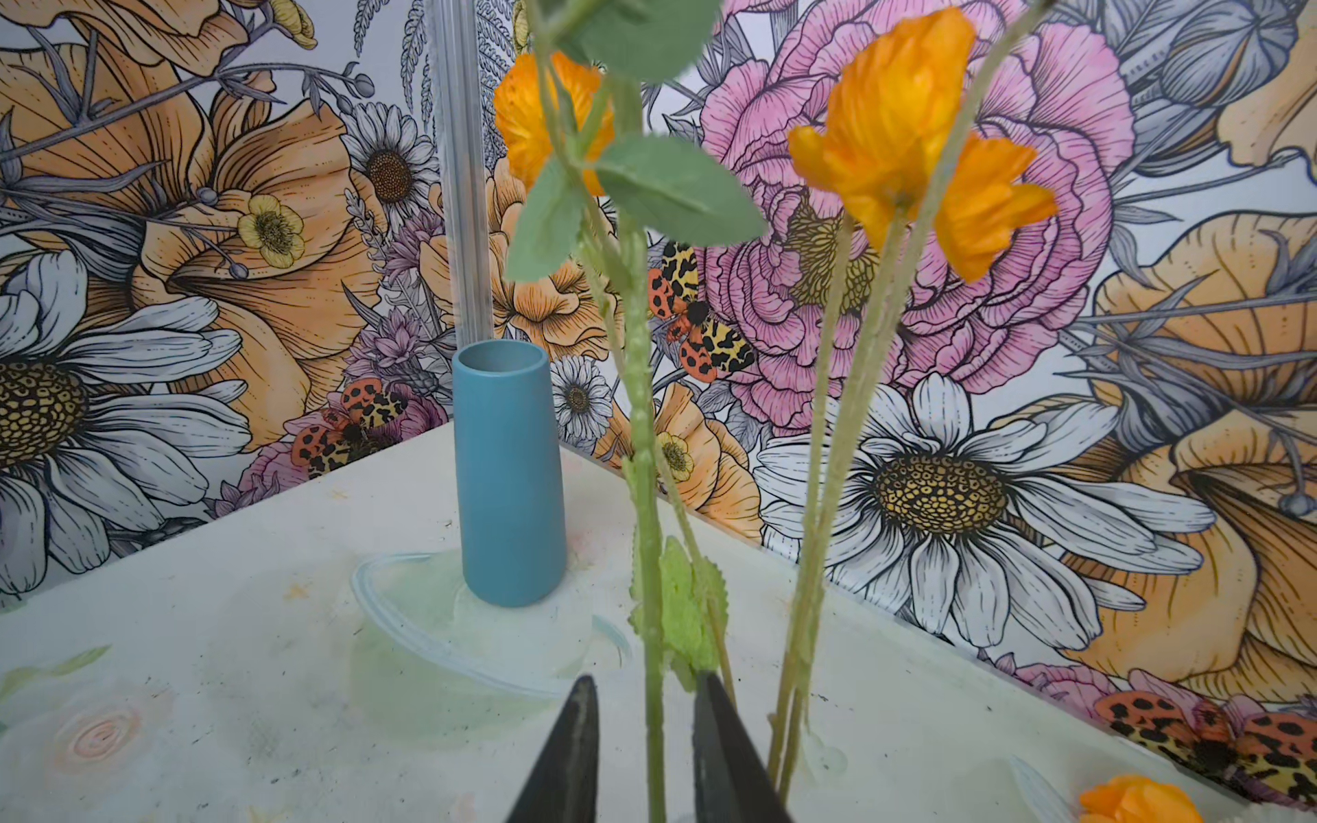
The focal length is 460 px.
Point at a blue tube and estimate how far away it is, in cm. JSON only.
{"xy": [505, 430], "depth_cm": 34.2}
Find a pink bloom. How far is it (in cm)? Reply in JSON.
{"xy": [976, 332], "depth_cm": 37.4}
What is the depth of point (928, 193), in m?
0.110
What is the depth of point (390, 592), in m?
0.423
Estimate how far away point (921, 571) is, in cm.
46.3
